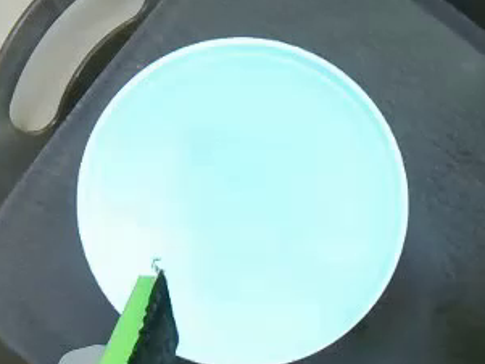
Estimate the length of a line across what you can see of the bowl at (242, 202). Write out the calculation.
Real span ≈ 11.3 cm
Edges: (108, 106), (381, 295)
Span in pixels = √((381 − 108)² + (295 − 106)²) = 332 px
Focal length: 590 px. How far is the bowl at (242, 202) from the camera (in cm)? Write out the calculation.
Depth = focal length × real span ÷ span in pixels = 590 × 11.3 ÷ 332 = 20.1 cm
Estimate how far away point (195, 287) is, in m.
0.187
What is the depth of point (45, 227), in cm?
23.3
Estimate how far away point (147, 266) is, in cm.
18.6
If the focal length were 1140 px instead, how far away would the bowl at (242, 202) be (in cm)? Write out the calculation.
Depth = focal length × real span ÷ span in pixels = 1140 × 11.3 ÷ 332 = 38.8 cm
